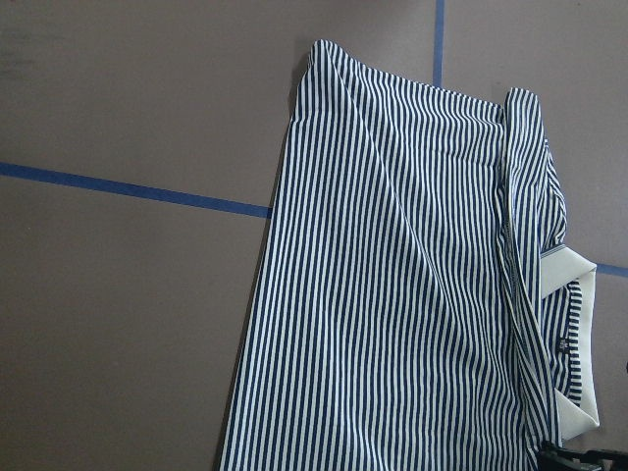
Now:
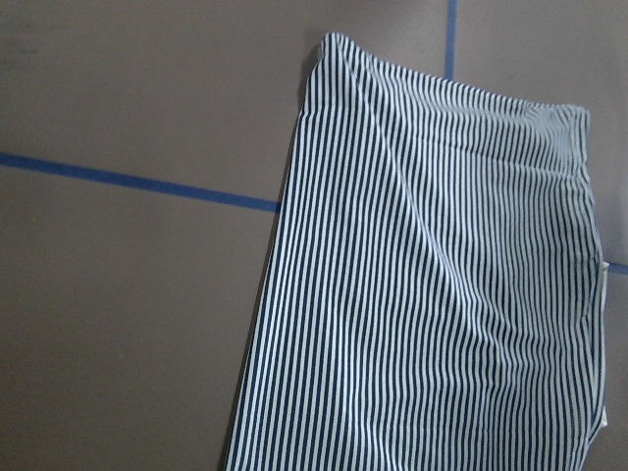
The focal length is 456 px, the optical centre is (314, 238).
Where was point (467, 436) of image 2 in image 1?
[461, 428]
